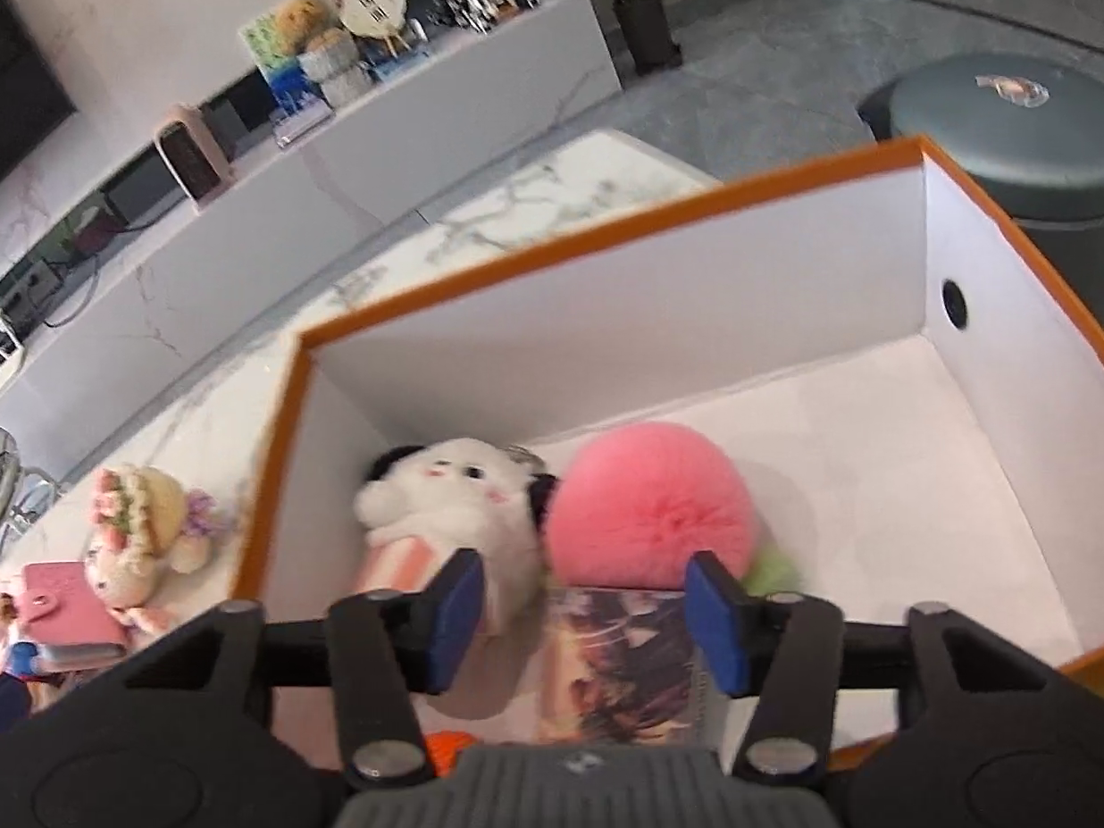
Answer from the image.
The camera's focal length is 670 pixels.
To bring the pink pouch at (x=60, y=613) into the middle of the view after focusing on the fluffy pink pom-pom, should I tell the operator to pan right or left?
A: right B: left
B
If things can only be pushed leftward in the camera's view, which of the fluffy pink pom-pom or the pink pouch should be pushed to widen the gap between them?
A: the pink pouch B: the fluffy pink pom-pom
A
